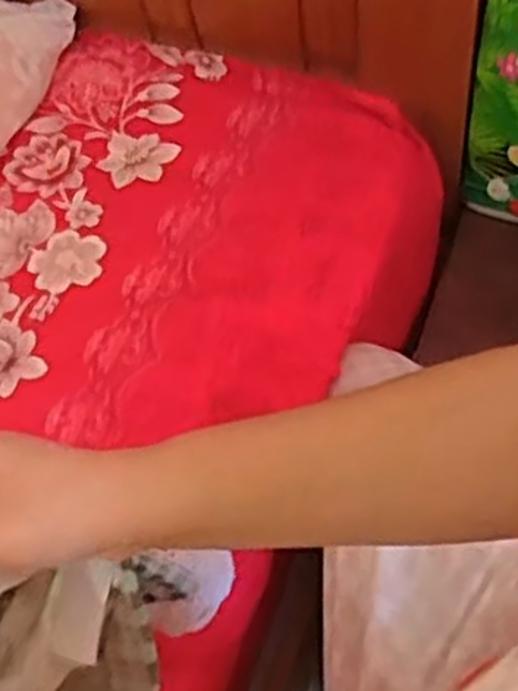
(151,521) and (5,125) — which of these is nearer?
(151,521)

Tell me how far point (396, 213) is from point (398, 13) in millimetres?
211

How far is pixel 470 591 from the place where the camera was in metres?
0.624

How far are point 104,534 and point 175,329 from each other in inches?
15.21

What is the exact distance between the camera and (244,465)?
44.4cm

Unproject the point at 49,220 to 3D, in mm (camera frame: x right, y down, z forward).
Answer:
(-205, -125, 908)

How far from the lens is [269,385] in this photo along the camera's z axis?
0.790 metres

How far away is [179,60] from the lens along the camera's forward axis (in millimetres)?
990

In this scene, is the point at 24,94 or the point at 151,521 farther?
the point at 24,94

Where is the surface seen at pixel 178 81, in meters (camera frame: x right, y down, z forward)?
(-0.089, -0.288, 0.974)

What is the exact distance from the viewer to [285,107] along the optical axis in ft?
3.131

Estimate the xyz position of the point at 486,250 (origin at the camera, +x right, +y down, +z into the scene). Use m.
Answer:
(0.263, -0.110, 1.032)

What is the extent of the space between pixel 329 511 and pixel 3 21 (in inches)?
28.85

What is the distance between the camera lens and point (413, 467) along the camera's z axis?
1.480 feet

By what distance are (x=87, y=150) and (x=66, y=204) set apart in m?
0.075

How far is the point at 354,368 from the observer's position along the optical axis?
809 millimetres

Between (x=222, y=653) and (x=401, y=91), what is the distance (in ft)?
1.939

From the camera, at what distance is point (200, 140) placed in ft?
3.089

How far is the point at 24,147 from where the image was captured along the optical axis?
3.148ft

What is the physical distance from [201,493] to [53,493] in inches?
2.61
